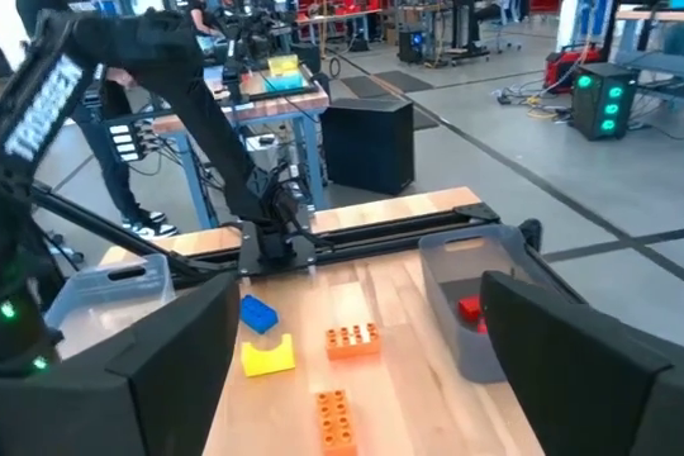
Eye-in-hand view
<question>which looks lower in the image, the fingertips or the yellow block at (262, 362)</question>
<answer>The yellow block at (262, 362)</answer>
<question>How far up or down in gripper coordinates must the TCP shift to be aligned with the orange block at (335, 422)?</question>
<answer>10.6 inches down</answer>
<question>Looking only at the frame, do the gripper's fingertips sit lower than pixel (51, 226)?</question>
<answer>Yep</answer>
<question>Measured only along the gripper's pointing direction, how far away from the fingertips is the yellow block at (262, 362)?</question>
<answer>About 12.5 inches</answer>
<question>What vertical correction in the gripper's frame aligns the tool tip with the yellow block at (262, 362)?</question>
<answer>11.1 inches down</answer>
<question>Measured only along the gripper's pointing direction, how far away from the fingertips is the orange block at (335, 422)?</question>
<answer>About 8.4 inches</answer>
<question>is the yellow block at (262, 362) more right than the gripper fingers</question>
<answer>Nope</answer>
